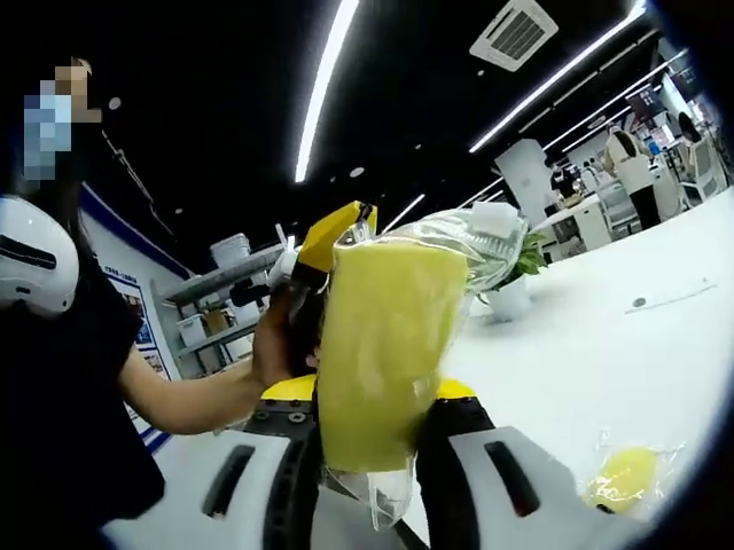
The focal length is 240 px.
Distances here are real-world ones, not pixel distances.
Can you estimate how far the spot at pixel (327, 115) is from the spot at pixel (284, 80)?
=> 0.72m
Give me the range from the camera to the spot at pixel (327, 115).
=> 2.14m
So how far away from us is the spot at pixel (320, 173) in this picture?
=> 3.18m
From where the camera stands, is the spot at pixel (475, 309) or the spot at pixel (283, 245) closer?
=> The spot at pixel (475, 309)
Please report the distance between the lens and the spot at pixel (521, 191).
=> 4.50m
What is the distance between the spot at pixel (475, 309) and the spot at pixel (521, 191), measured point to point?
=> 4.96m
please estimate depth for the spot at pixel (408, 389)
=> 0.07m
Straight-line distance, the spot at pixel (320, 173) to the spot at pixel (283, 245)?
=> 1.48m
